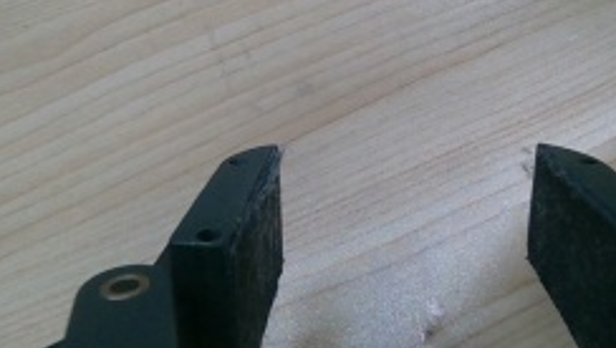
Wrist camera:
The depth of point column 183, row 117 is 17.1 cm.
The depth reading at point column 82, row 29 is 19.5 cm.
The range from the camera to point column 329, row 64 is 17.3 cm.
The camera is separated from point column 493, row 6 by 17.6 cm.
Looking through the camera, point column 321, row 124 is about 16.2 cm away.
